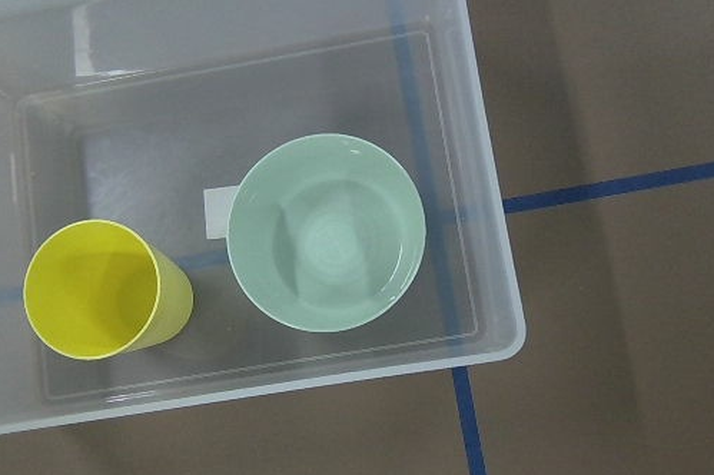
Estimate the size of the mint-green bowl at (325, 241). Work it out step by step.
True span ≈ 12.0 cm
Opposite edges: (326, 135), (326, 331)
Apparent span = 331 - 135 = 196 px
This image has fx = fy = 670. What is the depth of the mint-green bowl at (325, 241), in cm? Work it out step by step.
Depth = focal length × true span / apparent span = 670 × 12.0 / 196 = 41.0 cm
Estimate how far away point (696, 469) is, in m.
0.408
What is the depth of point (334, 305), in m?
0.435
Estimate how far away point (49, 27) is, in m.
0.400
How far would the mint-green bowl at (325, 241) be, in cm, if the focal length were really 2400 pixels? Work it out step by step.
Depth = focal length × true span / apparent span = 2400 × 12.0 / 196 = 146.9 cm
